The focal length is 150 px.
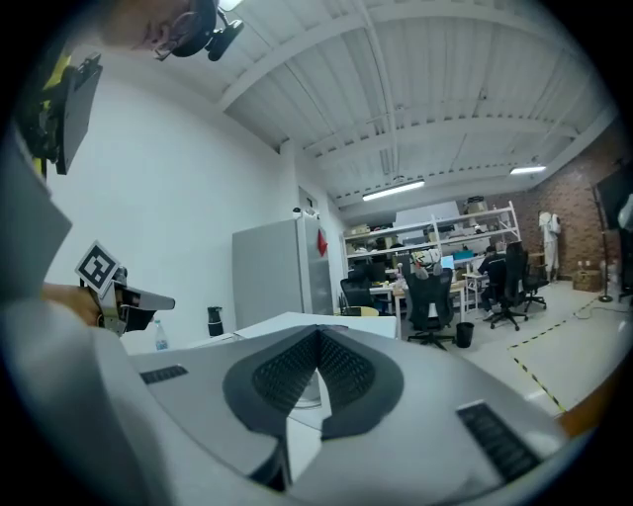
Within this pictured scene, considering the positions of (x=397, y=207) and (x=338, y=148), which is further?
(x=397, y=207)

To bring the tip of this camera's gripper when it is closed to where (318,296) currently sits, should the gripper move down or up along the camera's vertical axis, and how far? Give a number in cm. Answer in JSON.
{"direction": "down", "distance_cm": 21.0}

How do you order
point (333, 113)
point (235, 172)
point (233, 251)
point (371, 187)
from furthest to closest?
point (371, 187), point (333, 113), point (235, 172), point (233, 251)

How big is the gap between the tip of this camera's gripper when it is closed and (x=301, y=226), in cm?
69.7

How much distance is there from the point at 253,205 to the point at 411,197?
3485 millimetres

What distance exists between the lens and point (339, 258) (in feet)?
10.27

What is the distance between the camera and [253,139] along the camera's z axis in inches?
53.07

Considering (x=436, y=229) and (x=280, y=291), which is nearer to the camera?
(x=280, y=291)

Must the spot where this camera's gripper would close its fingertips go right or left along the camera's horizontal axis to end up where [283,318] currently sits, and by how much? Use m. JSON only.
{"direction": "left", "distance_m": 0.123}

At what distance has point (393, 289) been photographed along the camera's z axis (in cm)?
211.9

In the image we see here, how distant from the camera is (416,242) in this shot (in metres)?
3.81

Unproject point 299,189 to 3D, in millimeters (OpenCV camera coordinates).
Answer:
(-196, -698, 1613)

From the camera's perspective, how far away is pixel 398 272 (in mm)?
2416

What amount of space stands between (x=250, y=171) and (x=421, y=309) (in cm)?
233.1

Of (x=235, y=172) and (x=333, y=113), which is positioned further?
(x=333, y=113)

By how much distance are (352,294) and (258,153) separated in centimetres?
219.1

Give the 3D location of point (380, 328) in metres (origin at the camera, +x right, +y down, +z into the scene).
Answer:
(0.175, 0.214, 0.364)

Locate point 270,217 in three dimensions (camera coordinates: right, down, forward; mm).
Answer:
(-468, -335, 1463)

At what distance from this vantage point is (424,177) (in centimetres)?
269.1

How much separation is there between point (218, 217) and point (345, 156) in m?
1.88

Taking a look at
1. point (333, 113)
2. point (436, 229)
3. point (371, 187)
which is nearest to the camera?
point (333, 113)

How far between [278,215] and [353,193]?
2.50m

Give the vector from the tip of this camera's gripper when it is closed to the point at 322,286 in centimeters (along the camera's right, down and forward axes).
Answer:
(4.8, 17.1, 82.2)

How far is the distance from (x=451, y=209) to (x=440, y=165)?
1522 mm

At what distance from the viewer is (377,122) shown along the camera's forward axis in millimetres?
1482

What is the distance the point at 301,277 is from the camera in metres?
0.76

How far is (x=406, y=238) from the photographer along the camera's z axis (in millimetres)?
3956
